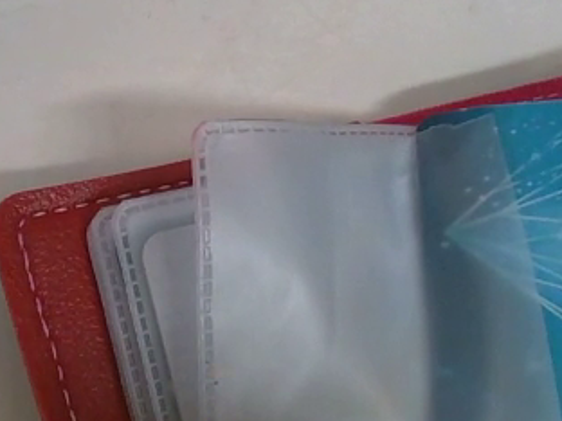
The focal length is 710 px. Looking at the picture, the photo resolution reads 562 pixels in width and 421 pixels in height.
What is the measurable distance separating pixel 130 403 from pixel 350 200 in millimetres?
39

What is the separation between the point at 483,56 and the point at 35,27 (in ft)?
0.238

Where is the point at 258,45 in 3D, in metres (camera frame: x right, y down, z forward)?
(-0.004, -0.025, 0.111)

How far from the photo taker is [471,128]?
0.339ft

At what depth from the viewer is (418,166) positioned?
0.103m

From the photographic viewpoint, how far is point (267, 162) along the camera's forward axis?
91mm

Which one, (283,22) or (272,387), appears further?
(283,22)

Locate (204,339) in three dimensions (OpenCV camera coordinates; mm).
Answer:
(-10, 16, 87)

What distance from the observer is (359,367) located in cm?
9.4

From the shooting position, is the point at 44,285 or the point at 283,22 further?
the point at 283,22

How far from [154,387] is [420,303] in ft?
0.128

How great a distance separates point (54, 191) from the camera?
0.284 ft

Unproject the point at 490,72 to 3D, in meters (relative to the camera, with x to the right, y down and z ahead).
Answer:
(0.034, -0.022, 0.125)

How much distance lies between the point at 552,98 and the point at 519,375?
48 millimetres

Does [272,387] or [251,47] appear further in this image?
[251,47]

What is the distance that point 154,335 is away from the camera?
86mm

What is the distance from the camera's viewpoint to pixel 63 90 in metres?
0.099

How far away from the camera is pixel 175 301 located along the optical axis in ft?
0.284

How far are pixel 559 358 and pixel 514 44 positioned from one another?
0.055m

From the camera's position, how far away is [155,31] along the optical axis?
105 millimetres

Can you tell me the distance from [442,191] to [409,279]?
0.013 m
